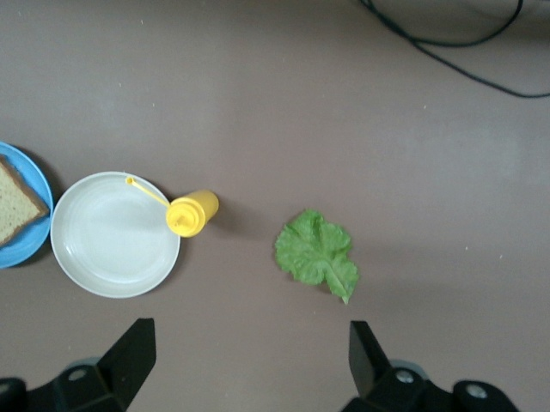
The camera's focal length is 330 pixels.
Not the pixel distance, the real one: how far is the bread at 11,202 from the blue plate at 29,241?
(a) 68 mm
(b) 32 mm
(a)
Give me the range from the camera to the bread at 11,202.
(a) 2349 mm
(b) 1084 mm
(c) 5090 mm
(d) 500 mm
(d)
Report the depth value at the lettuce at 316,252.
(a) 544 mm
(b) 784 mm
(a)
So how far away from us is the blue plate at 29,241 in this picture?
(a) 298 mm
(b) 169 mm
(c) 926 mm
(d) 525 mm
(d)
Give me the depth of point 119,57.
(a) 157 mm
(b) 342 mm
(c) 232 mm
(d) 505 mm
(d)
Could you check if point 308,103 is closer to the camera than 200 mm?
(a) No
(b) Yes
(a)
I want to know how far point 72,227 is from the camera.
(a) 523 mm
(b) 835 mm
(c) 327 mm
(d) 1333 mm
(a)
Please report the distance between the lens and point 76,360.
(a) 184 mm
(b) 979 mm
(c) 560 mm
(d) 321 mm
(c)
